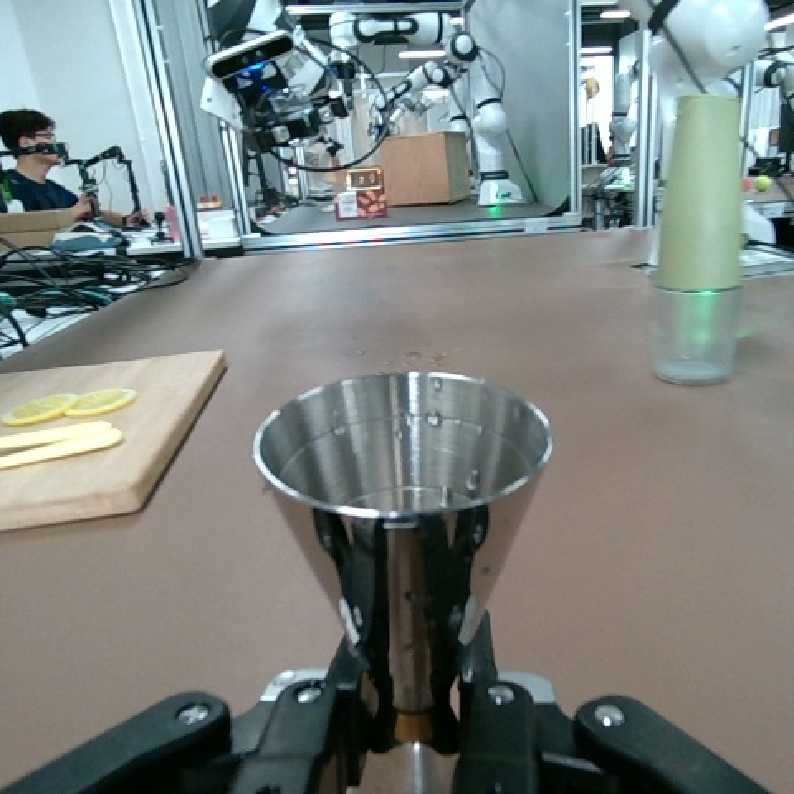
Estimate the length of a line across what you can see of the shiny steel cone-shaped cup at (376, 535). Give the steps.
Physical size ≈ 3.7 cm
Edges: (277, 496), (494, 582)
Size in the image = √((494 - 277)² + (582 - 496)²) = 233 px
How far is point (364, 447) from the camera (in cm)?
12.2
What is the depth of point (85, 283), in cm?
124.9
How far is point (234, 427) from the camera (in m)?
0.53
